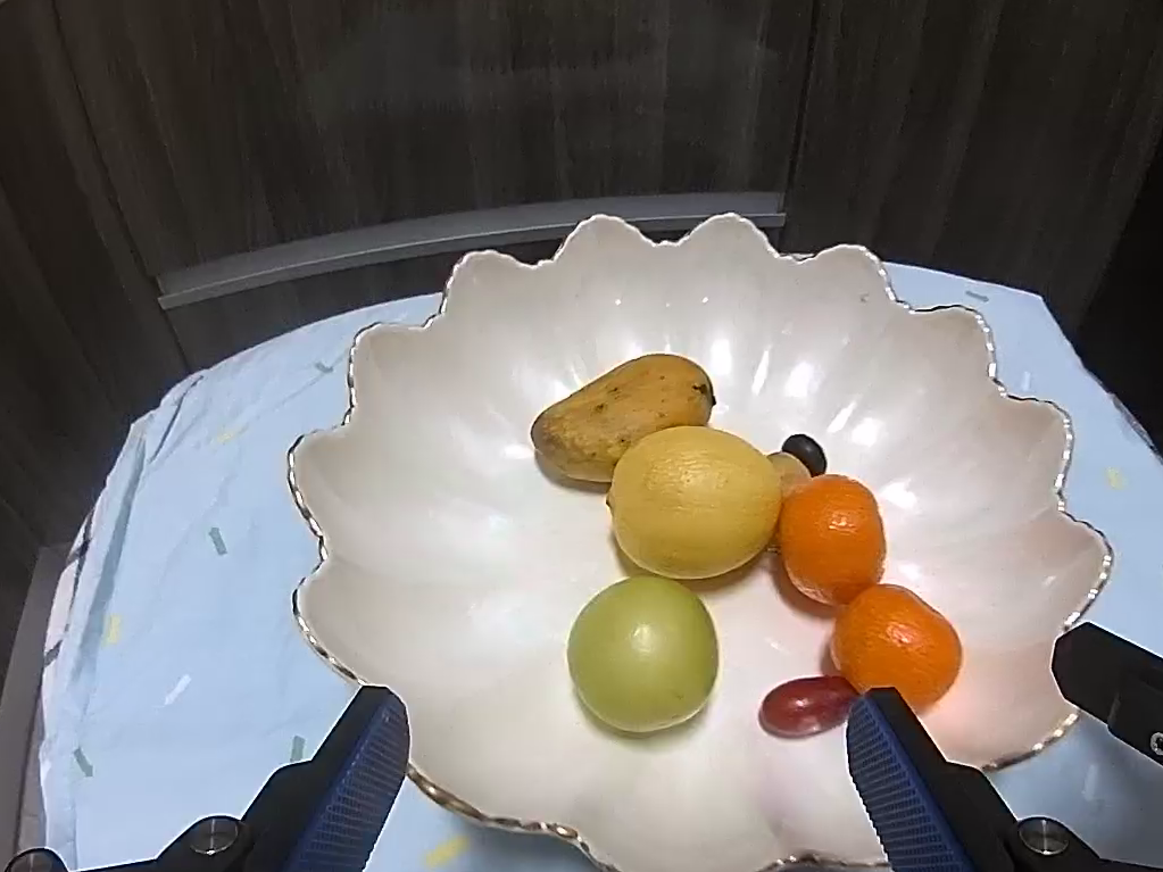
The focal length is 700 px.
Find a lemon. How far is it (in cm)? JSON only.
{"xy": [694, 503], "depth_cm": 22.8}
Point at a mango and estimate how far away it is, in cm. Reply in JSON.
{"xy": [620, 417], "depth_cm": 26.7}
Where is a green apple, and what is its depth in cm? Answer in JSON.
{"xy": [642, 656], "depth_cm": 20.1}
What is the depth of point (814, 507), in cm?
23.3
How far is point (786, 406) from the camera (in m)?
0.314
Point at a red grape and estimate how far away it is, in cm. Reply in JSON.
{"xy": [807, 704], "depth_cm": 21.9}
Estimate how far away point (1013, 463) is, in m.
0.248
